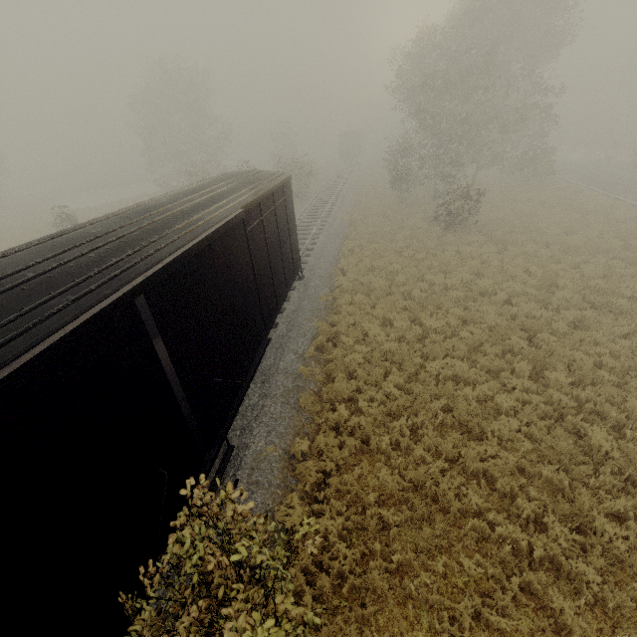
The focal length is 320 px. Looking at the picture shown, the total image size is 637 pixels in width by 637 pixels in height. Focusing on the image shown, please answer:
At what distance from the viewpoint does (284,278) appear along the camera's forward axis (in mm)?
10977

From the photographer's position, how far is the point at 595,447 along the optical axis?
6961 mm

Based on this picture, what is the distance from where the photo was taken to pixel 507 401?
8.63 meters

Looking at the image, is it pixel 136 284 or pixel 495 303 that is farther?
pixel 495 303

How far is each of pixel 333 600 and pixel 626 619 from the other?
453 centimetres

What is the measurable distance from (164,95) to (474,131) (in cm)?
3252

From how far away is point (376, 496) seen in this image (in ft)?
22.1

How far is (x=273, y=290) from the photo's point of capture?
9750 millimetres

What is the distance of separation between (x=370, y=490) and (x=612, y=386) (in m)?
7.27

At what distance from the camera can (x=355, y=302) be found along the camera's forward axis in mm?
13711

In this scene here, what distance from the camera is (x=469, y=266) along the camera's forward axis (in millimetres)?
15141

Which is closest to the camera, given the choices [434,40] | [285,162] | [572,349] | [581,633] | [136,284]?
[136,284]

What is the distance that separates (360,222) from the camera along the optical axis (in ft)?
78.7

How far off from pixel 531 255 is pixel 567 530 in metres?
14.5

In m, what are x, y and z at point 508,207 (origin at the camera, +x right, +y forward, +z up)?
(13.98, 23.48, 8.18)

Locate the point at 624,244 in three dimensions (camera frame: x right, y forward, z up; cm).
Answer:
(1522, 1584, 369)

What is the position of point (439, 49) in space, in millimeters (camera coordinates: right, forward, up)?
(8223, 21656, 18306)

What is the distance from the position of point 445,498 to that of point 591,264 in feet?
45.3

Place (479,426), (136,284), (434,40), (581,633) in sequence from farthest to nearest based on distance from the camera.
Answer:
(434,40), (479,426), (581,633), (136,284)

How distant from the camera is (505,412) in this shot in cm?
831

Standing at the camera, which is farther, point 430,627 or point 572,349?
point 572,349

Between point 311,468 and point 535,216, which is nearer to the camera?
point 311,468
